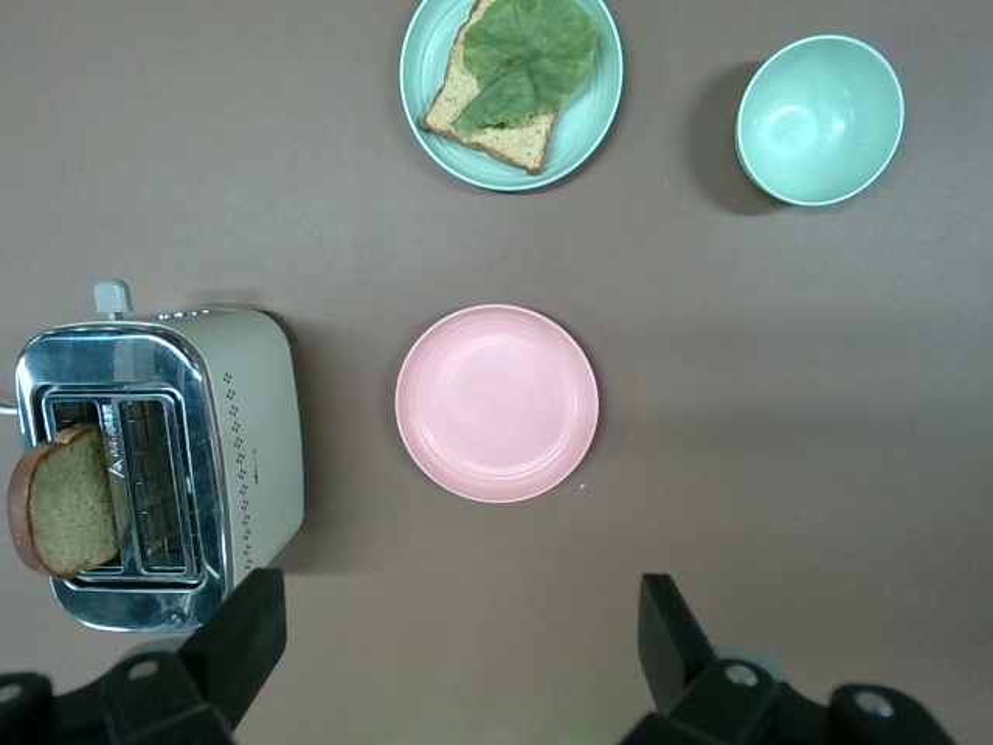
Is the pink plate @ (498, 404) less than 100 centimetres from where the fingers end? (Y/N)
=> Y.
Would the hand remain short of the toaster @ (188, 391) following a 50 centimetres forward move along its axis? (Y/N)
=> N.
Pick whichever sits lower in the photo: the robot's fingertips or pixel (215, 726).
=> Pixel (215, 726).
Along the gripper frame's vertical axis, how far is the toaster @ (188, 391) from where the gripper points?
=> 2.9 centimetres up.
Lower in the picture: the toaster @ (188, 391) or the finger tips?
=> The finger tips.
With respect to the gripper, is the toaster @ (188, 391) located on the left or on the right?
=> Left.
